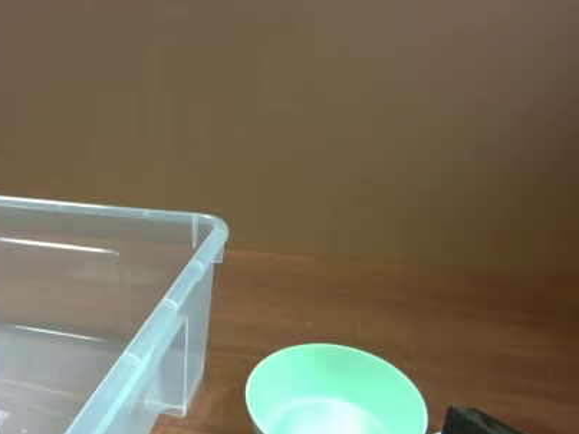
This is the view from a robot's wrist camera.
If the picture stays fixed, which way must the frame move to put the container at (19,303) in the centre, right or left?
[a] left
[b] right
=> [a] left
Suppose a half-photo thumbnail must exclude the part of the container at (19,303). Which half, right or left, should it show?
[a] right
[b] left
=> [a] right
